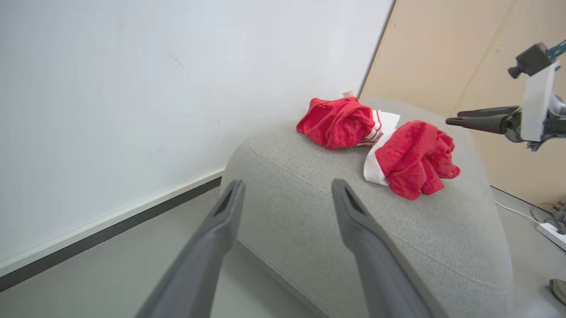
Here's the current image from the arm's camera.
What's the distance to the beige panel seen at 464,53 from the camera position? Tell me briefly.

Roughly 117.5 centimeters from the viewpoint.

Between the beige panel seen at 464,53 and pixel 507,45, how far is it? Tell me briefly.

approx 19.3 centimeters

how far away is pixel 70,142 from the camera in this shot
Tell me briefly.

Approximately 39.0 centimeters.

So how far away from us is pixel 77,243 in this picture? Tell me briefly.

Roughly 47.6 centimeters from the viewpoint.

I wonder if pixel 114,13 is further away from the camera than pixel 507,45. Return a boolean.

False

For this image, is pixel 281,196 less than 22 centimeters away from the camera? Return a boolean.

False

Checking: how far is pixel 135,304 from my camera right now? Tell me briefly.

Maybe 44.0 centimeters.

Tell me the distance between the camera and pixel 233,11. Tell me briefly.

52.7 centimeters, roughly.

